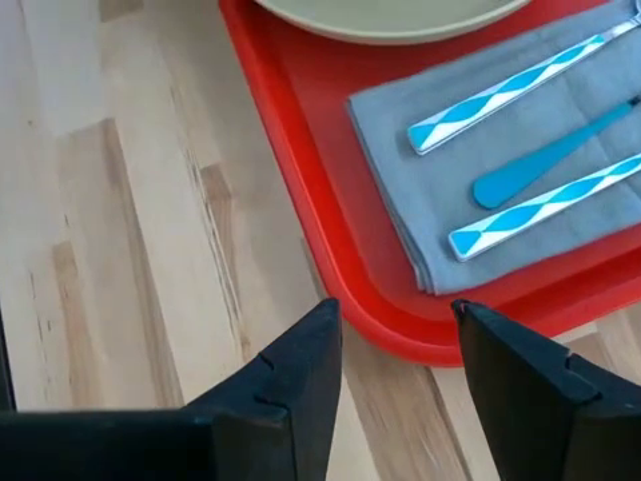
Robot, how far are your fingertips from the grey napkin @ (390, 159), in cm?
14.3 centimeters.
